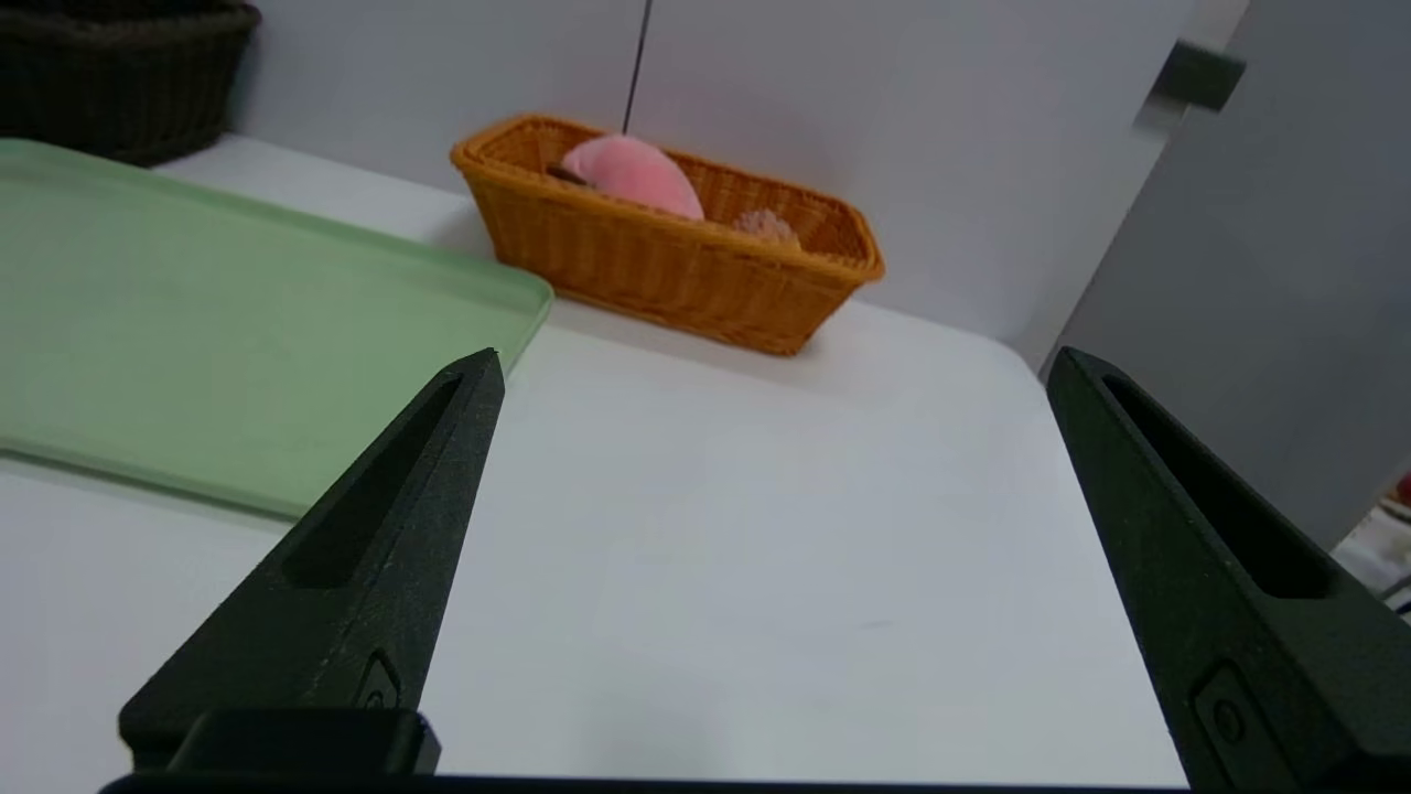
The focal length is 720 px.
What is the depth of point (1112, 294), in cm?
85.9
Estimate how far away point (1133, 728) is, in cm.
30.0
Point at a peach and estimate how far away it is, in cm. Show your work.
Location: (641, 173)
Opposite edges: (576, 146), (699, 201)
Apparent span = √((699 - 576)² + (201 - 146)²) = 135 px
Actual span ≈ 10.0 cm
Depth = focal length · actual span / apparent span = 720 · 10.0 / 135 = 53.3 cm
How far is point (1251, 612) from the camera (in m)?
0.070
